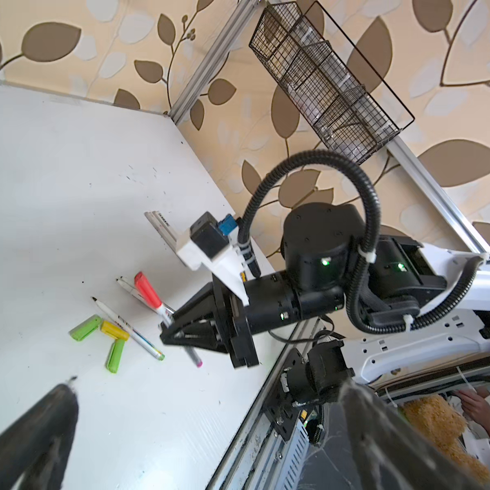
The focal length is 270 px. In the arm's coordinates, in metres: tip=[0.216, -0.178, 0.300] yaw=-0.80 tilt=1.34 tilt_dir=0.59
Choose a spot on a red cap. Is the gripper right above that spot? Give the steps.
Red cap: pixel (140, 281)
Spot straight below the gripper: below the image
Offset right in the image: about 0.059 m
Offset up in the image: about 0.241 m
Image right, in the arm's axes = (cos(yaw), sin(yaw)) = (cos(-0.80), sin(-0.80)) = (0.697, -0.717)
Image up, in the arm's axes = (-sin(yaw), cos(yaw)) = (0.717, 0.697)
Move = offset right * image right + offset up * image up = 0.059 * (0.697, -0.717) + 0.241 * (0.717, 0.697) = (0.214, 0.126) m
New position = tip + move = (0.216, -0.178) + (0.214, 0.126) = (0.430, -0.052) m
Length of the move = sqrt(0.214^2 + 0.126^2) = 0.248 m
Lined up (within 0.02 m)? 0.248 >= 0.02, so no
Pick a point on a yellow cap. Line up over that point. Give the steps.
Yellow cap: pixel (110, 329)
Spot straight below the gripper: below the image
Offset right in the image: about 0.042 m
Offset up in the image: about 0.170 m
Image right, in the arm's axes = (cos(yaw), sin(yaw)) = (cos(-0.80), sin(-0.80)) = (0.697, -0.717)
Image up, in the arm's axes = (-sin(yaw), cos(yaw)) = (0.717, 0.697)
Move = offset right * image right + offset up * image up = 0.042 * (0.697, -0.717) + 0.170 * (0.717, 0.697) = (0.151, 0.088) m
New position = tip + move = (0.216, -0.178) + (0.151, 0.088) = (0.367, -0.090) m
Length of the move = sqrt(0.151^2 + 0.088^2) = 0.175 m
Lined up already (within 0.02 m)? 0.175 >= 0.02, so no
